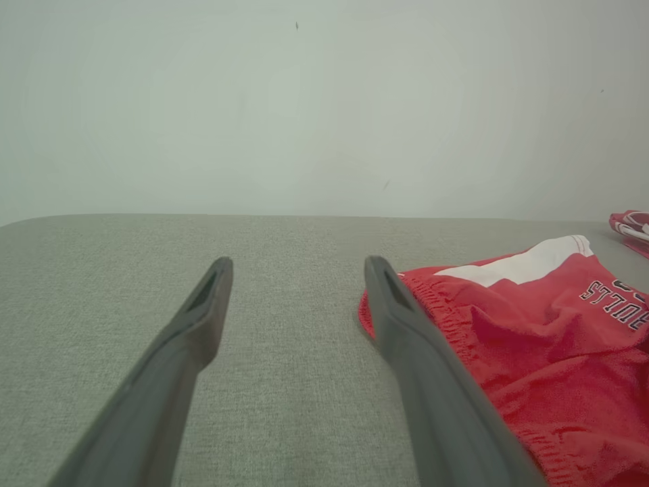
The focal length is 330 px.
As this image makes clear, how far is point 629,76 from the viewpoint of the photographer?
0.63m

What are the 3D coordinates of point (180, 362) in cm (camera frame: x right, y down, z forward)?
(-3.1, 2.6, 6.8)

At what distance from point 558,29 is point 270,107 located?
497 millimetres

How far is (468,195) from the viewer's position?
2.263 feet

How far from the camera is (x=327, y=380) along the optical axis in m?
0.22

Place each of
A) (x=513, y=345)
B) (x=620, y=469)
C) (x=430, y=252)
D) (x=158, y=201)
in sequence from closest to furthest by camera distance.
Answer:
(x=620, y=469) < (x=513, y=345) < (x=430, y=252) < (x=158, y=201)

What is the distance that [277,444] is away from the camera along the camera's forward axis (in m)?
0.18

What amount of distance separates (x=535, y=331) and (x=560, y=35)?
59.4 cm

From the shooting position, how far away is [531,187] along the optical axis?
70.4 cm

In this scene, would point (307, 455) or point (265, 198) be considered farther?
point (265, 198)

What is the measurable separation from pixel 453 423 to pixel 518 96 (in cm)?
70.2

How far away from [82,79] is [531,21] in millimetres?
729

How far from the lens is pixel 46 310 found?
0.24 meters

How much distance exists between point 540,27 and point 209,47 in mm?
538

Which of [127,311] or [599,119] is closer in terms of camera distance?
[127,311]

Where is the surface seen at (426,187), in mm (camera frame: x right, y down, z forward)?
(198, -109, 666)

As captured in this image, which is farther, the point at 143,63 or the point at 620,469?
the point at 143,63

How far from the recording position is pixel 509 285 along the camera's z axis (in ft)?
1.00

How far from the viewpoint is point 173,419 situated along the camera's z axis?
61 mm

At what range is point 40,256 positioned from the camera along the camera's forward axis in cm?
31.7

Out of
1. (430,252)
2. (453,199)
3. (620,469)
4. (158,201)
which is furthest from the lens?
(453,199)

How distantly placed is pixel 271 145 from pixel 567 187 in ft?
2.02

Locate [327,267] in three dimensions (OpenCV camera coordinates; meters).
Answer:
(0.003, 0.024, 0.334)
